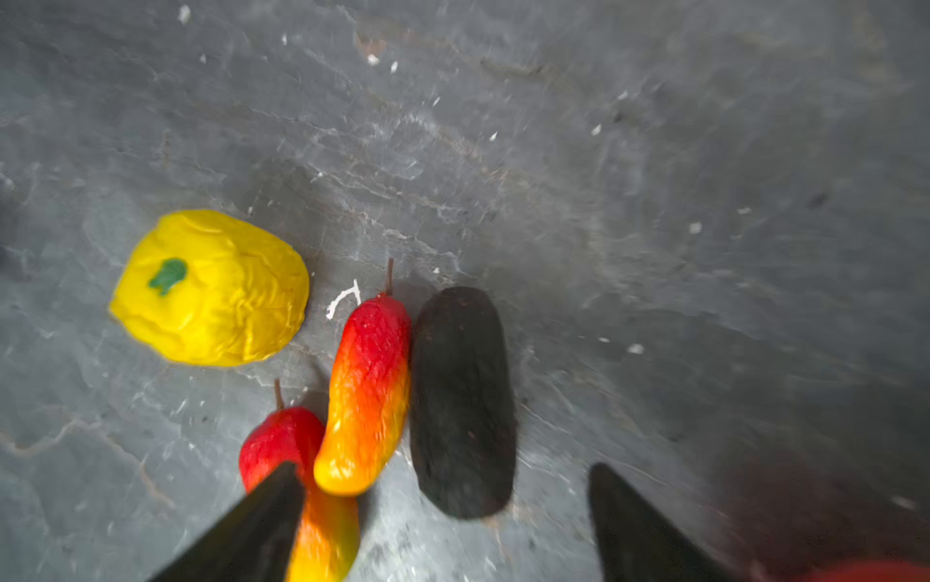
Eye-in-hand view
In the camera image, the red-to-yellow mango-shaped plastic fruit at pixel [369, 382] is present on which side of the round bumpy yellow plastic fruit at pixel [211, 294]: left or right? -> right
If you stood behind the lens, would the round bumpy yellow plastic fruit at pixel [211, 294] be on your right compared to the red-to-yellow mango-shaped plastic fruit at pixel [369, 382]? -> no
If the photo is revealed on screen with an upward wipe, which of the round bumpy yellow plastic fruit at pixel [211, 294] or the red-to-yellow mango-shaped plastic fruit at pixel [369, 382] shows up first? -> the red-to-yellow mango-shaped plastic fruit
